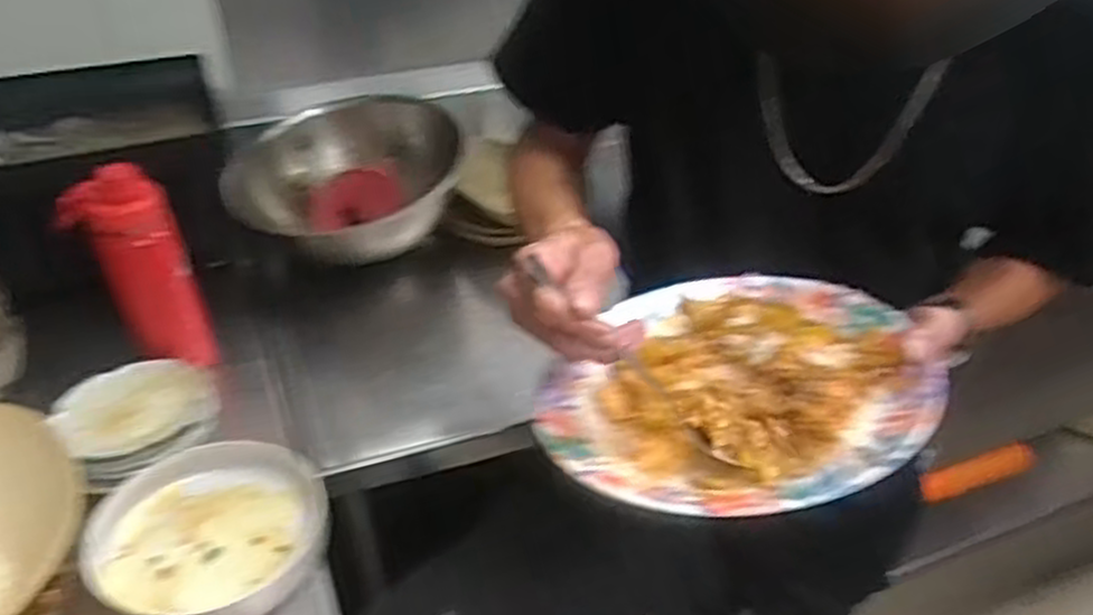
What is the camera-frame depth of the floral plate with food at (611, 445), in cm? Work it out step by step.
Edge pixels: (534, 401), (947, 401)
True size parallel to the image plane ≈ 26.9 cm
Apparent size = 947 − 534 = 413 px
Focal length ≈ 880 px
Depth = focal length × true size ÷ apparent size = 880 × 26.9 ÷ 413 = 57.3 cm
